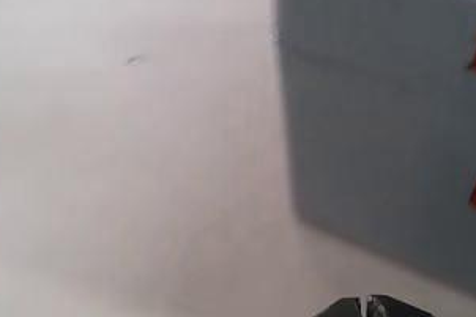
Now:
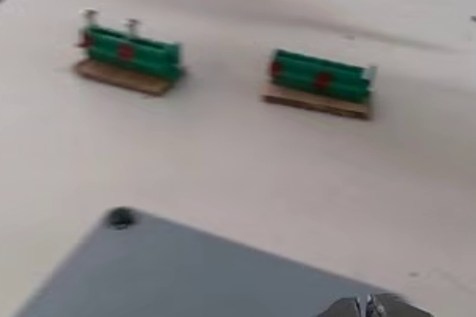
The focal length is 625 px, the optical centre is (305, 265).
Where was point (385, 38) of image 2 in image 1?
out of view
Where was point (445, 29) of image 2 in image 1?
out of view
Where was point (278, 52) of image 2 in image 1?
out of view
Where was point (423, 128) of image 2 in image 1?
out of view
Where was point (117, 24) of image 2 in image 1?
out of view
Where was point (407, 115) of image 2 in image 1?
out of view
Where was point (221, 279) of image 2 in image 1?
out of view
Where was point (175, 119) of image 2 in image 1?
out of view
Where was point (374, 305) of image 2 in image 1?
on the gripper
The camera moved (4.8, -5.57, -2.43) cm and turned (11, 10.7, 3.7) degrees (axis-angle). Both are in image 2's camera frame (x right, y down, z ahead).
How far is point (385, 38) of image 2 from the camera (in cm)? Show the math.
In image 1: out of view, so can't triangulate
Depth ≈ 34.1 cm
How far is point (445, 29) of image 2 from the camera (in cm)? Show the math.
In image 1: out of view, so can't triangulate
Depth ≈ 35.9 cm
